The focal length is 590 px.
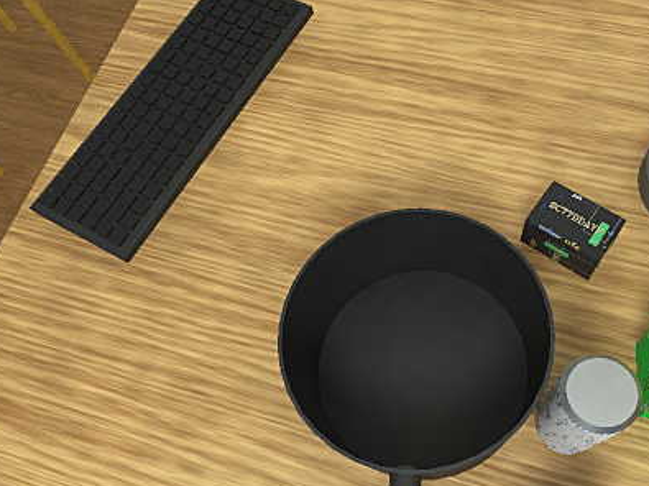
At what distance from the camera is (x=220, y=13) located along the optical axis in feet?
2.400

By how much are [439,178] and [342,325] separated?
182mm

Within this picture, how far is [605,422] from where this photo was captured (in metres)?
0.345

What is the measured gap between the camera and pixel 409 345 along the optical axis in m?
0.526

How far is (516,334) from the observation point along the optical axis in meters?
0.510

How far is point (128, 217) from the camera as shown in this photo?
632 millimetres

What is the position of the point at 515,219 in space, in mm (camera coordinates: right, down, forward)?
(187, -23, 563)

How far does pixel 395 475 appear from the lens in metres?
0.378

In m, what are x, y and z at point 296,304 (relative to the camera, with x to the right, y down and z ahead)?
(-0.020, 0.049, 0.463)

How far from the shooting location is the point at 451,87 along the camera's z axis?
0.645m

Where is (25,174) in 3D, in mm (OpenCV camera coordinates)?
(-825, -182, 1803)

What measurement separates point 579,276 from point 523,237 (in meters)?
0.063

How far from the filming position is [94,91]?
740mm

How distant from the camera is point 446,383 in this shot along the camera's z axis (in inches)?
19.83
